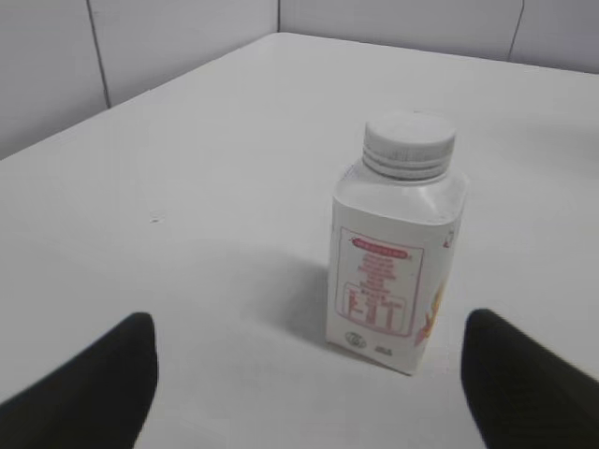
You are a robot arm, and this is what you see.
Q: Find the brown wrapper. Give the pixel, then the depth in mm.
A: Not in frame.
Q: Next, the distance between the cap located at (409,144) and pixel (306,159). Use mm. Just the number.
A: 240
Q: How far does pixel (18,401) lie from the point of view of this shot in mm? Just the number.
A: 80
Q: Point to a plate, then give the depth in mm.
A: Not in this picture.
